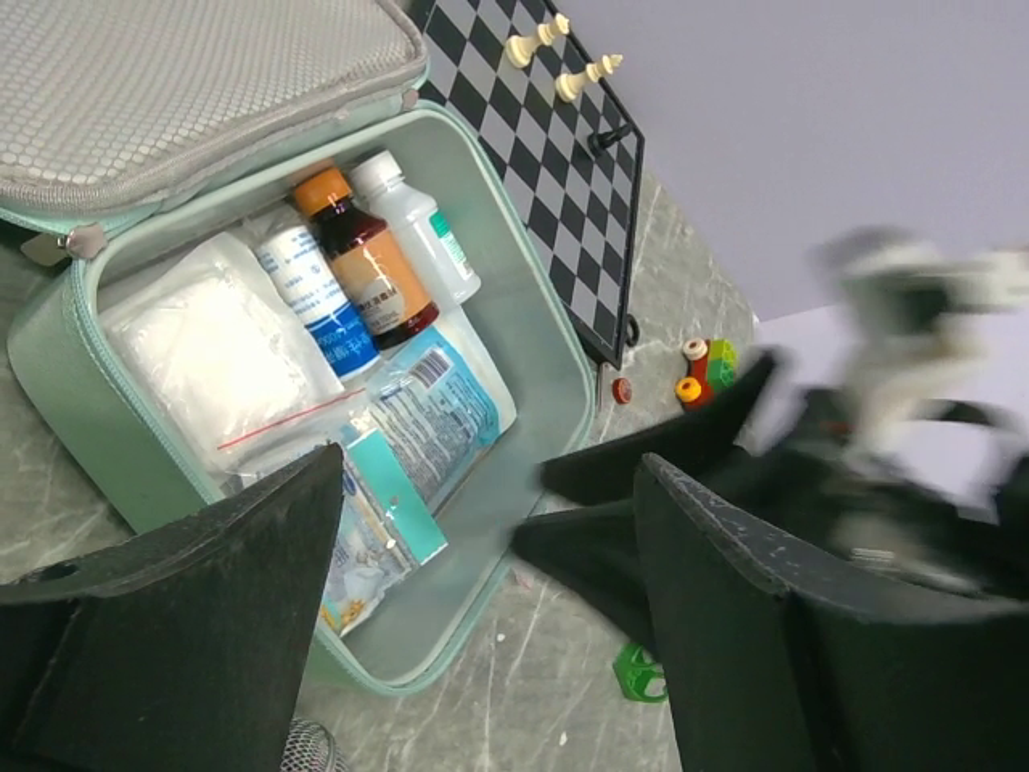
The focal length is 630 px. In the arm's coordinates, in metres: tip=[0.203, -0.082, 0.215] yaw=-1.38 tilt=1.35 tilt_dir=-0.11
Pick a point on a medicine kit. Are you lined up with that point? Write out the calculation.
Medicine kit: pixel (151, 140)
Where the gripper would land if lowered vertically: (125, 518)
Offset right in the image ~ -0.050 m (measured in the arm's xy plane; from this camera angle, the point appears right of the landing spot)
Offset up in the image ~ 0.120 m
Image right, in the arm's axes = (cos(yaw), sin(yaw)) = (cos(-1.38), sin(-1.38)) = (0.190, -0.982)
Image up, in the arm's axes = (-sin(yaw), cos(yaw)) = (0.982, 0.190)
Move = offset right * image right + offset up * image up = -0.050 * (0.190, -0.982) + 0.120 * (0.982, 0.190) = (0.108, 0.072) m
Goal = tip + move = (0.203, -0.082) + (0.108, 0.072) = (0.311, -0.010) m
Length of the move = sqrt(0.108**2 + 0.072**2) = 0.130 m
Lined up (within 0.02 m)? 0.130 >= 0.02, so no
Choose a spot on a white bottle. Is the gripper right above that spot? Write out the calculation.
White bottle: pixel (420, 225)
Where the gripper would land if lowered vertically: (125, 518)
Offset right in the image ~ 0.109 m
Offset up in the image ~ 0.181 m
Image right, in the arm's axes = (cos(yaw), sin(yaw)) = (cos(-1.38), sin(-1.38)) = (0.190, -0.982)
Image up, in the arm's axes = (-sin(yaw), cos(yaw)) = (0.982, 0.190)
Move = offset right * image right + offset up * image up = 0.109 * (0.190, -0.982) + 0.181 * (0.982, 0.190) = (0.198, -0.073) m
Goal = tip + move = (0.203, -0.082) + (0.198, -0.073) = (0.401, -0.155) m
Length of the move = sqrt(0.198**2 + (-0.073)**2) = 0.211 m
Lined up (within 0.02 m)? 0.211 >= 0.02, so no
